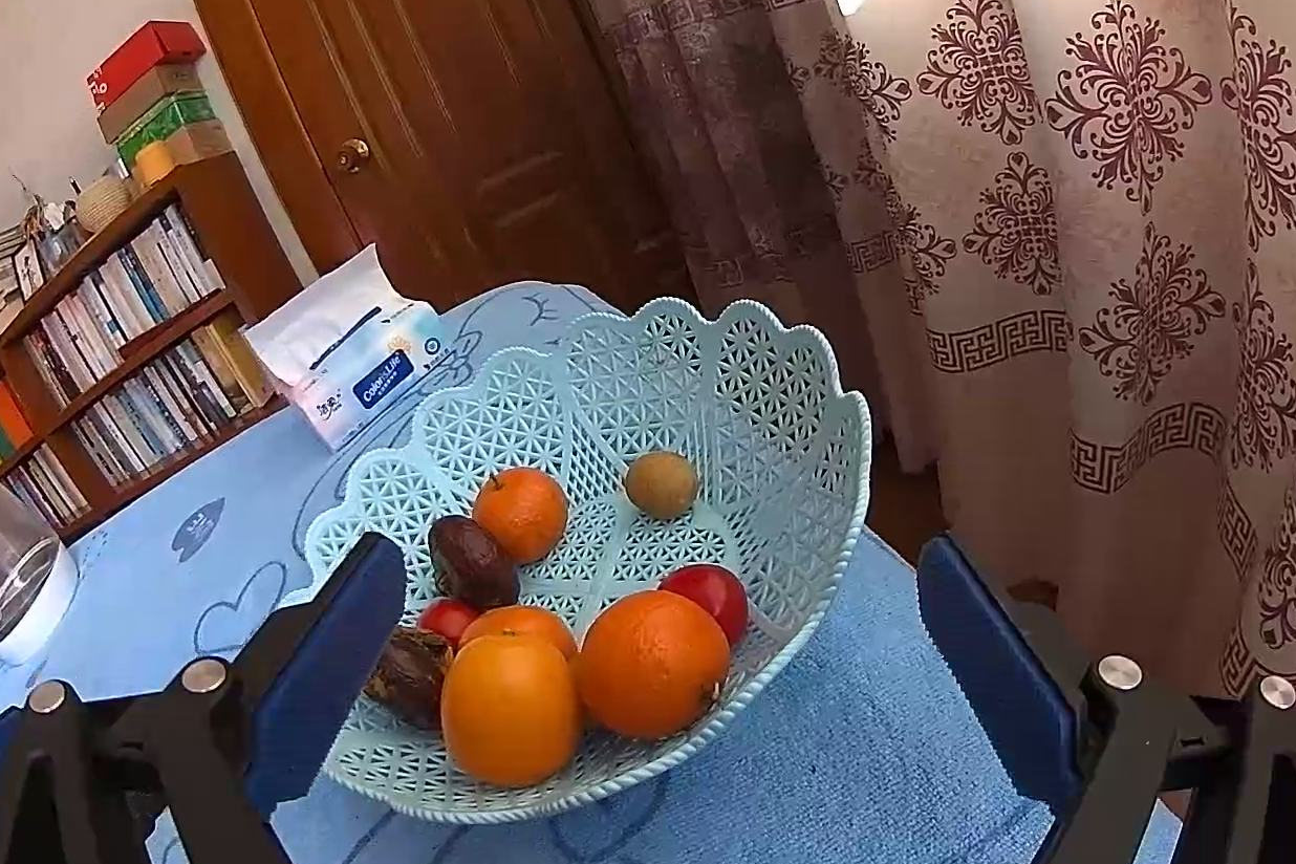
Q: From this photo, how wide is the small brownish-green round fruit at (660, 483)?
[A] 2.0 inches
[B] 1.1 inches
A: B
Q: Find the distance between the small brownish-green round fruit at (660, 483) and the pale blue lattice basket at (741, 393).
[A] 0.9 inches
[B] 1.9 inches
[C] 0.4 inches
[D] 3.8 inches
A: B
Q: I want the one farther from the camera, the pale blue lattice basket at (741, 393) or the tomato at (712, 587).
[A] the pale blue lattice basket
[B] the tomato
A: A
